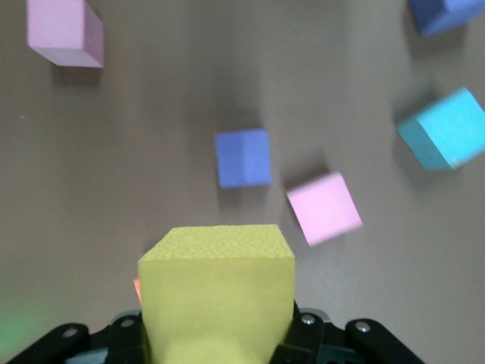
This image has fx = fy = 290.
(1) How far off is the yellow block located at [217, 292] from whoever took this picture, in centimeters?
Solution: 11.3cm
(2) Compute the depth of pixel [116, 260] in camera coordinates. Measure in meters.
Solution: 0.409m
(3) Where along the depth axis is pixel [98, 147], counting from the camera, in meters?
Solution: 0.406m
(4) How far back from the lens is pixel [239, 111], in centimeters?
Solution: 38.6cm
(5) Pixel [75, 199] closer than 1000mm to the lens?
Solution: yes
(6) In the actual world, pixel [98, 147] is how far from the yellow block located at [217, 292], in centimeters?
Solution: 36.3cm
